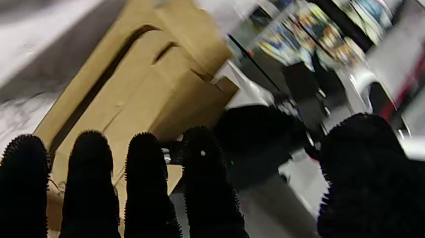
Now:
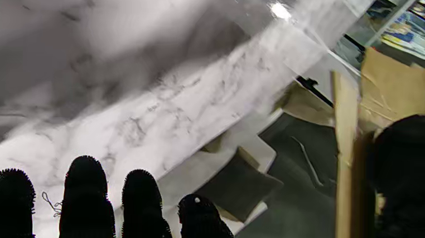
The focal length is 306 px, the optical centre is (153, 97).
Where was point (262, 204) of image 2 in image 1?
hidden
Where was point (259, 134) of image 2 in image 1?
hidden
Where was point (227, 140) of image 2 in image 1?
hidden
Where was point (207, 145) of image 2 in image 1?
hidden
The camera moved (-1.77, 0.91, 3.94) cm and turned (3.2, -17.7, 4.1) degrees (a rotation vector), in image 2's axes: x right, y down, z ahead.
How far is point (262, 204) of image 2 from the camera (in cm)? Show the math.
Same point in image 1: hidden, so can't triangulate
Depth by eye ≈ 83.8 cm
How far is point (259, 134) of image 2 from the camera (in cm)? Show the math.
Same point in image 1: hidden, so can't triangulate
Depth by eye ≈ 106.1 cm
